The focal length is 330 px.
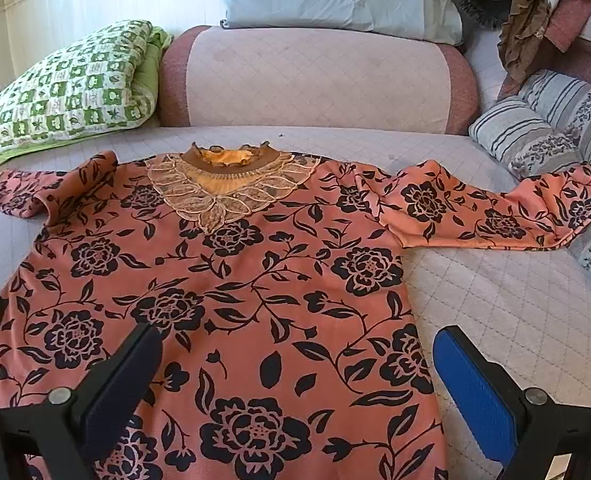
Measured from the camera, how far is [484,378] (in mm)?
79

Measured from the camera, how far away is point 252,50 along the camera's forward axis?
2.408ft

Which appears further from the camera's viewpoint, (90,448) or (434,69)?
(434,69)

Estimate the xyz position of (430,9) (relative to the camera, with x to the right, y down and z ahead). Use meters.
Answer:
(0.412, -0.687, 0.746)

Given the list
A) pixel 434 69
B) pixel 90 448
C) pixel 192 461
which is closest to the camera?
pixel 90 448

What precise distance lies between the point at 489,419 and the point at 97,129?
2.746 ft

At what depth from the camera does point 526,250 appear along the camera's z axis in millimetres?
347

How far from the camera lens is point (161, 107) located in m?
0.78

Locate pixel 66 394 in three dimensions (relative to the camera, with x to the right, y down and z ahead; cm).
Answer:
(-5.9, 4.1, 6.3)

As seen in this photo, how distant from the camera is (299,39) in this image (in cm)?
73.2

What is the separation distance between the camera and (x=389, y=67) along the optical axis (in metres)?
0.75

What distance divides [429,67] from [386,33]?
0.553 feet

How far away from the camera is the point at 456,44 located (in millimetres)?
802

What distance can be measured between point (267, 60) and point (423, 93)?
0.42 metres

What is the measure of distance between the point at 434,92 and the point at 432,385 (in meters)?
0.80

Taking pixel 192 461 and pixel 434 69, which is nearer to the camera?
pixel 192 461

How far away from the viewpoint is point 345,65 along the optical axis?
0.75 metres

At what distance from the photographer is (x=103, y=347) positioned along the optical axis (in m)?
0.23

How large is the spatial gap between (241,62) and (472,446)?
2.834 feet

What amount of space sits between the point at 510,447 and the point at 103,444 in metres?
0.10

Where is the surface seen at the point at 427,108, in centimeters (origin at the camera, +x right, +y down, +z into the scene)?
(35.8, -35.2, 78.6)

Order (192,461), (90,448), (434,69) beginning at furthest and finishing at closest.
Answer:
(434,69) > (192,461) > (90,448)
